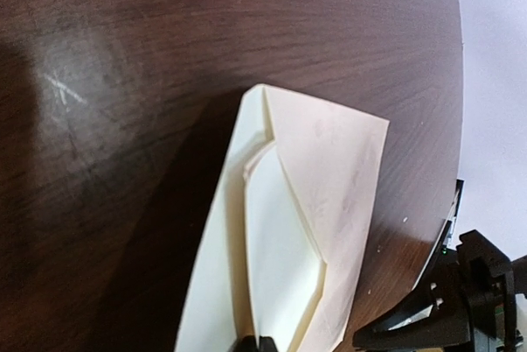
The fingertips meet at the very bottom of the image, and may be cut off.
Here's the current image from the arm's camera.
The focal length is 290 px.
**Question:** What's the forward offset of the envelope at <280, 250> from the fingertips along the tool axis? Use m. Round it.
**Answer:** 0.02 m or so.

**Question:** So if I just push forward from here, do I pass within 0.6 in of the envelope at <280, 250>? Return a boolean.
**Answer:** false

